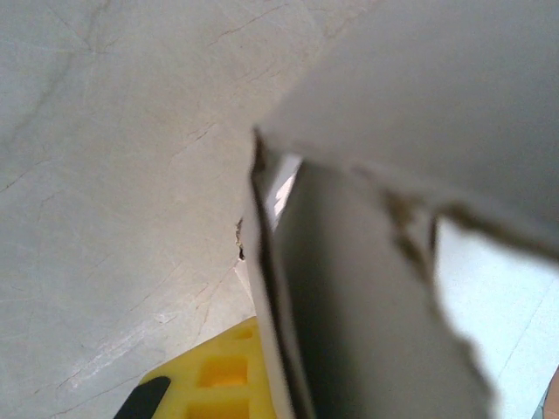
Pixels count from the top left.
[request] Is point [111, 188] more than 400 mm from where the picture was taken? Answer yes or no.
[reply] no
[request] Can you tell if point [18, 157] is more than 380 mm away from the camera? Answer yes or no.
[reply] no
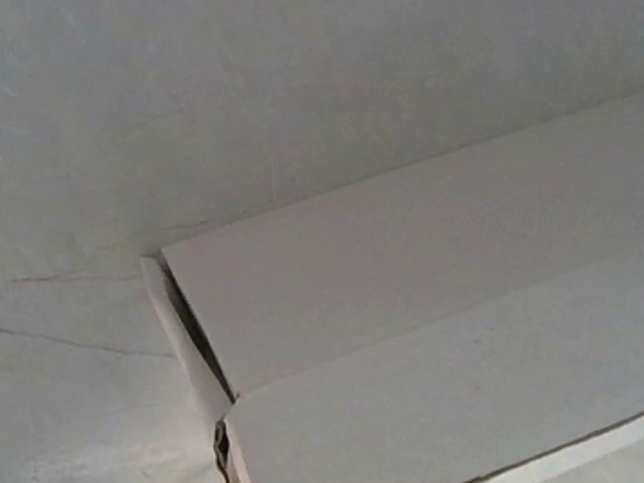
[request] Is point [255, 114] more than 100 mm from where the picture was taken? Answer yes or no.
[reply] yes
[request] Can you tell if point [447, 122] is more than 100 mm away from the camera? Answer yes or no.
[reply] yes
